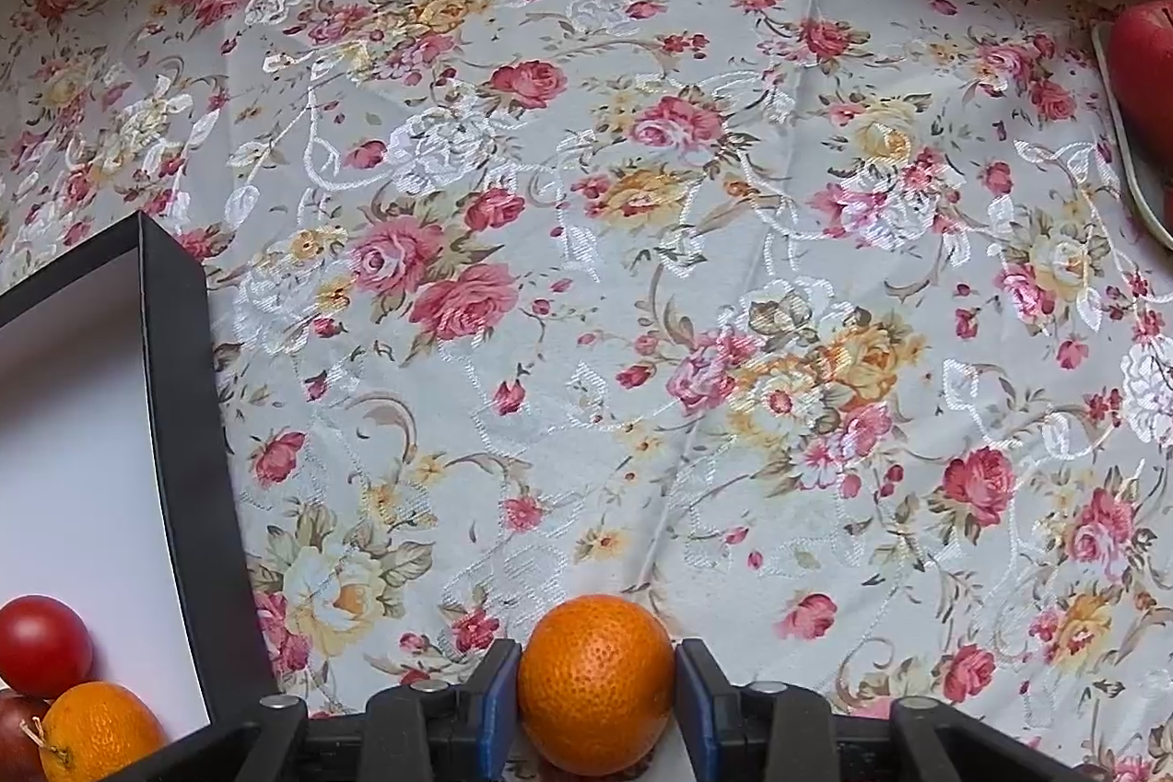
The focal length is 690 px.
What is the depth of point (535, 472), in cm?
17.5
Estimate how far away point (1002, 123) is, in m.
0.193
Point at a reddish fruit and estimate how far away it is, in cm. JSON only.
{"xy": [39, 645], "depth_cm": 14.1}
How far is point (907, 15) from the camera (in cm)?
20.6
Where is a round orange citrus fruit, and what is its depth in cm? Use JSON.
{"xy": [596, 670], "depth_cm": 13.5}
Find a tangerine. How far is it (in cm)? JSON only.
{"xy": [95, 729], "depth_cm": 13.5}
